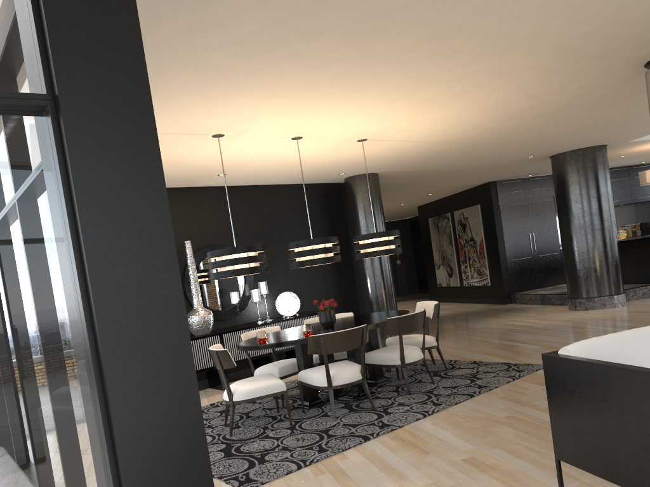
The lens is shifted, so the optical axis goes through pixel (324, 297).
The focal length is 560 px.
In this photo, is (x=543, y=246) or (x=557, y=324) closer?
(x=557, y=324)

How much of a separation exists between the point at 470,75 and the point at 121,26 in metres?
3.34

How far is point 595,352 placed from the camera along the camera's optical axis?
2839mm

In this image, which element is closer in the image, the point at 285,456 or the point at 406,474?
the point at 406,474

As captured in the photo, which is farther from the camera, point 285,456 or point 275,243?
point 275,243

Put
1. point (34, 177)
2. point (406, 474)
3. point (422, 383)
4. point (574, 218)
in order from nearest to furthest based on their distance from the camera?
point (34, 177)
point (406, 474)
point (422, 383)
point (574, 218)

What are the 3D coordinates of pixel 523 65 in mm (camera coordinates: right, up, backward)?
(1580, 1846, -4463)

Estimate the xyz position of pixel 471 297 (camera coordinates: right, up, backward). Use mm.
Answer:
(3600, -14, -13788)

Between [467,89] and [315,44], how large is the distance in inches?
78.2

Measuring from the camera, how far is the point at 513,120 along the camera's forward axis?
253 inches

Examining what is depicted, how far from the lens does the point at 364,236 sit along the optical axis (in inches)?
241

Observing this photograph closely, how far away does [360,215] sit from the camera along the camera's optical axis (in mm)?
8718

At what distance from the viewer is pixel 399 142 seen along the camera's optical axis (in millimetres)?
6714

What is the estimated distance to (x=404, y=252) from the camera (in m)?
20.2

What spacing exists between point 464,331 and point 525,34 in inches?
237

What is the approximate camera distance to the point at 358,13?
3102 mm

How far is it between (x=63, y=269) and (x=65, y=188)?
27cm

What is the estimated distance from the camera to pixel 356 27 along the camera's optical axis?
10.8ft

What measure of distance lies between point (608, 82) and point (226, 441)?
4891 mm

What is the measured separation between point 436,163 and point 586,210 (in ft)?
9.29

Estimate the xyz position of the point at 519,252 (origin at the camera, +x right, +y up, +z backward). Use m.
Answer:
(4.32, 0.99, -12.45)

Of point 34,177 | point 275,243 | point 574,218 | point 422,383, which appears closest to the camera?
point 34,177

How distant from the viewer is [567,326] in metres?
8.25
